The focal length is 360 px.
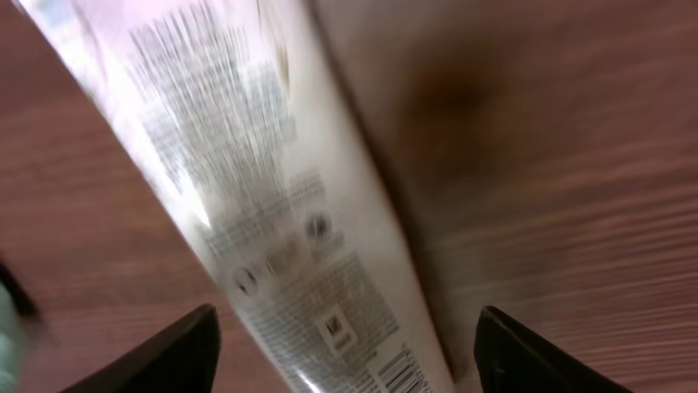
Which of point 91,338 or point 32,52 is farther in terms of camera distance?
point 91,338

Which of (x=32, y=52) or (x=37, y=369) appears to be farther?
(x=37, y=369)

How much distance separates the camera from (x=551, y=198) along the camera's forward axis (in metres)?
0.128

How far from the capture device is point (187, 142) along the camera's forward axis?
4.10 inches

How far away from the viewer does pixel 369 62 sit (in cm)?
11.9

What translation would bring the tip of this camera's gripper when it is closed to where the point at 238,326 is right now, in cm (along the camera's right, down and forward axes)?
(-5.0, 2.7, 7.1)

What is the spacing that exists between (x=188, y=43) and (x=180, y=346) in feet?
0.258

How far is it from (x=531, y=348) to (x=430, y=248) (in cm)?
7.2

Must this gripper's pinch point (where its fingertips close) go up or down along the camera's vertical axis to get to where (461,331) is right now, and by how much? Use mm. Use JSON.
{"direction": "down", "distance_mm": 24}

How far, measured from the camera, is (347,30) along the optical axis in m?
0.117

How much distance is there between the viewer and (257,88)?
104 mm

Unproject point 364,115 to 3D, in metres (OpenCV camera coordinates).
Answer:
(0.007, -0.028, 0.125)

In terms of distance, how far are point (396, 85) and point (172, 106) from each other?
7.1cm

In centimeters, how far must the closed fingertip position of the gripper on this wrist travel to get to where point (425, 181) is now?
6.2

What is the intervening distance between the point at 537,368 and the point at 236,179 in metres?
0.089

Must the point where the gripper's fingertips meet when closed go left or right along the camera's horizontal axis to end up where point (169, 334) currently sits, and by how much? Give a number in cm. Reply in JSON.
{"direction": "left", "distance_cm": 3.7}

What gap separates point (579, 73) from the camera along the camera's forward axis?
4.47 inches

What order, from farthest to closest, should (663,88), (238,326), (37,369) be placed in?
(37,369)
(238,326)
(663,88)

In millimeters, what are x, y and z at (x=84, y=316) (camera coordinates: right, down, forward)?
(-129, 60, 173)

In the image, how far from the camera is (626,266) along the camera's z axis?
134 mm

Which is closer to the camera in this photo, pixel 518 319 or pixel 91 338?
pixel 518 319

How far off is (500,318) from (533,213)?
0.204 feet

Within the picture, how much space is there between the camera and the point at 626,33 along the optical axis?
10.8 centimetres

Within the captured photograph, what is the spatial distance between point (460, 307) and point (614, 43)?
0.108 m

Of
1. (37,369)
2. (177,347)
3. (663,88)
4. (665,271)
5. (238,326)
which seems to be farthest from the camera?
(37,369)

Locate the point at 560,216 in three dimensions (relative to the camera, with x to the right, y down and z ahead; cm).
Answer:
(7.9, 0.8, 13.0)

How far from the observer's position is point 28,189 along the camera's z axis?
0.496ft
